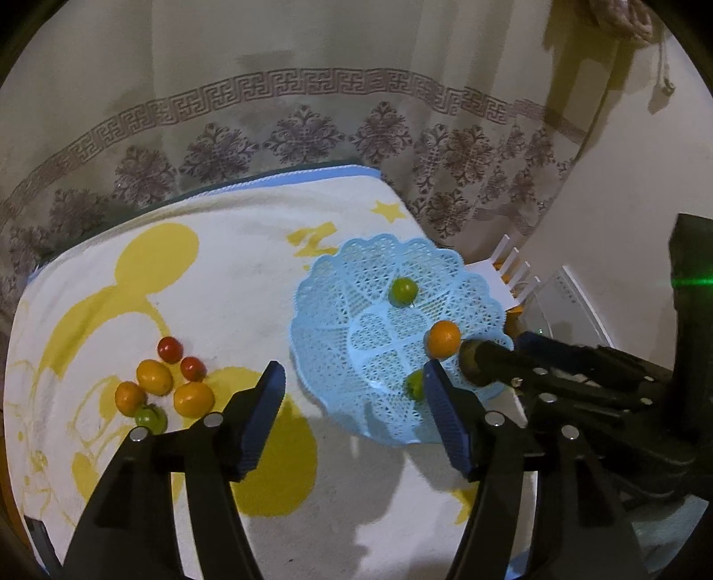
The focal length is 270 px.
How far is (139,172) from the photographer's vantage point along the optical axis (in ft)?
1.11

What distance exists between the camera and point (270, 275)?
1.029ft

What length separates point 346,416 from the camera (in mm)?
197

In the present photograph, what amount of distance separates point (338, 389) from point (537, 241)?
0.92 m

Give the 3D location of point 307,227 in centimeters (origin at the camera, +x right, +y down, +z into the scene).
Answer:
(-6.1, -8.7, 35.0)

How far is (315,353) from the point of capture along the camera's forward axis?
23.7 cm

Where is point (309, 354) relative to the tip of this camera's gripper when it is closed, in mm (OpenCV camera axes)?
(-37, 17, 98)

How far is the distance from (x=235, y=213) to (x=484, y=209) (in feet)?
2.45

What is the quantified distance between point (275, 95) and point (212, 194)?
0.19 m

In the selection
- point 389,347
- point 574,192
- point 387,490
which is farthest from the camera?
point 574,192

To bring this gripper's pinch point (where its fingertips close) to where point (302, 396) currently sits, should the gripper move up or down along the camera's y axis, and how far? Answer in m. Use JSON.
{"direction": "down", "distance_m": 0.064}

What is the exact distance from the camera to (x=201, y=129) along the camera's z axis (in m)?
0.33

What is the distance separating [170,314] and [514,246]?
3.380 feet

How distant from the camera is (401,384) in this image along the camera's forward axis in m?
0.26

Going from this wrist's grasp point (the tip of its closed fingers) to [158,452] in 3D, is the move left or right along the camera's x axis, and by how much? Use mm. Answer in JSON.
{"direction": "left", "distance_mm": 60}

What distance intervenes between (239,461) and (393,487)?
203 mm

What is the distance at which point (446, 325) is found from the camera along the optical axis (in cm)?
26.4

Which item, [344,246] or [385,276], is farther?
[385,276]

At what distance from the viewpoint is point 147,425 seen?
0.618 ft

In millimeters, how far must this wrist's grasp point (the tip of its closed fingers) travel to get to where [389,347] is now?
153

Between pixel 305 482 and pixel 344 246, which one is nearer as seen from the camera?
pixel 305 482

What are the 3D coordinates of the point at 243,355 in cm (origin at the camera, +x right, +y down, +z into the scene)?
(-11.4, 6.4, 26.4)

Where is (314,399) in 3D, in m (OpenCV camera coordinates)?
(-0.037, 0.100, 0.246)

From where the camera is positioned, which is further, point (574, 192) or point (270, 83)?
point (574, 192)

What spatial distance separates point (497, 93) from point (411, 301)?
16.46 inches

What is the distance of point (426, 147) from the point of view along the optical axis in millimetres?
418

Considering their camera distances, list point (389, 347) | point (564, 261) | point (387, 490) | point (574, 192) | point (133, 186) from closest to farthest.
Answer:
point (387, 490)
point (389, 347)
point (133, 186)
point (574, 192)
point (564, 261)
